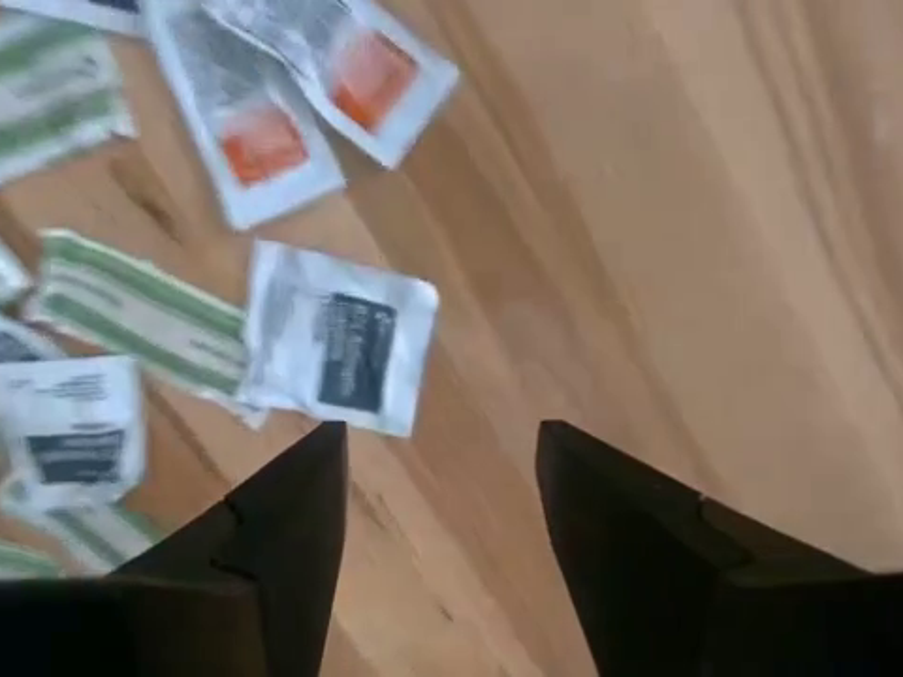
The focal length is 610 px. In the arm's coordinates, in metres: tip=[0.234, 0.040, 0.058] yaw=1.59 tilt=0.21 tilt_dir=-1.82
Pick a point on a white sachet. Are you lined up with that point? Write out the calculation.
White sachet: pixel (341, 316)
Spot straight below the gripper: (482, 328)
Offset right in the picture ≈ -0.041 m
Offset up in the picture ≈ 0.002 m
Picture right, in the arm's axes = (cos(yaw), sin(yaw)) = (cos(1.59), sin(1.59)) = (-0.019, 1.000)
Picture up, in the arm's axes = (-sin(yaw), cos(yaw)) = (-1.000, -0.019)
Move = offset right × picture right + offset up × picture up = -0.041 × (-0.019, 1.000) + 0.002 × (-1.000, -0.019) = (-0.001, -0.041) m
Goal = tip + move = (0.234, 0.040) + (-0.001, -0.041) = (0.233, -0.001) m
Length of the move = √((-0.001)² + (-0.041)²) = 0.041 m
Lined up (within 0.02 m)? 0.041 ≥ 0.02, so no
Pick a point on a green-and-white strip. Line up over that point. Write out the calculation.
Green-and-white strip: pixel (108, 299)
Spot straight below the gripper: (482, 328)
Offset right in the picture ≈ -0.116 m
Offset up in the picture ≈ 0.004 m
Picture right, in the arm's axes = (cos(yaw), sin(yaw)) = (cos(1.59), sin(1.59)) = (-0.019, 1.000)
Picture up, in the arm's axes = (-sin(yaw), cos(yaw)) = (-1.000, -0.019)
Move = offset right × picture right + offset up × picture up = -0.116 × (-0.019, 1.000) + 0.004 × (-1.000, -0.019) = (-0.002, -0.116) m
Goal = tip + move = (0.234, 0.040) + (-0.002, -0.116) = (0.232, -0.076) m
Length of the move = √((-0.002)² + (-0.116)²) = 0.116 m
Lined up before the move (within 0.02 m)? 0.116 ≥ 0.02, so no
